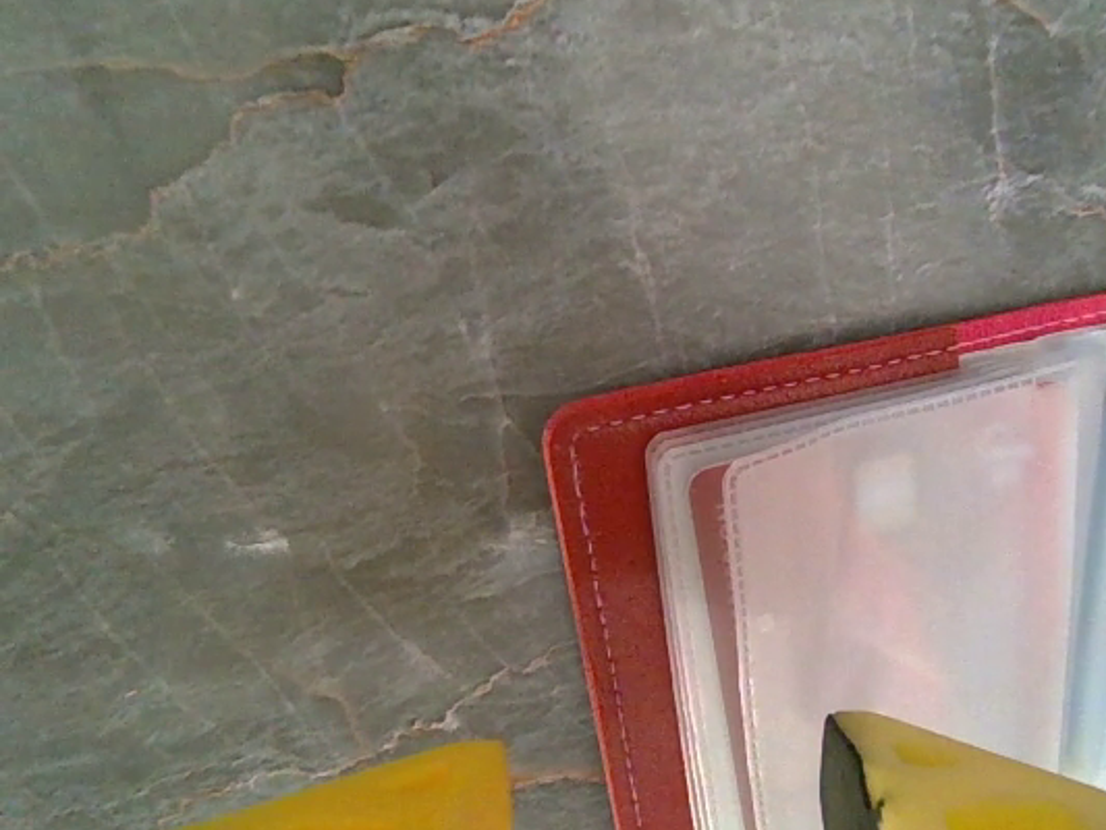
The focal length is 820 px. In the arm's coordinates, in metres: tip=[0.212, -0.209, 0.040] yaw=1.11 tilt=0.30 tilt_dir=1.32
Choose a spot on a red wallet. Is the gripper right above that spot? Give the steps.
Red wallet: pixel (596, 440)
Going straight down, the gripper lands at: (615, 637)
Gap right in the image ≈ -0.001 m
Gap up in the image ≈ 0.030 m
Image right, in the arm's axes = (cos(yaw), sin(yaw)) = (cos(1.11), sin(1.11)) = (0.445, 0.896)
Image up, in the arm's axes = (-sin(yaw), cos(yaw)) = (-0.896, 0.445)
Move = gap right · image right + gap up · image up = -0.001 · (0.445, 0.896) + 0.030 · (-0.896, 0.445) = (-0.027, 0.012) m
Goal = tip + move = (0.212, -0.209) + (-0.027, 0.012) = (0.185, -0.197) m
Distance to move = √((-0.027)² + 0.012²) = 0.030 m
Lined up (within 0.02 m)? 0.030 ≥ 0.02, so no
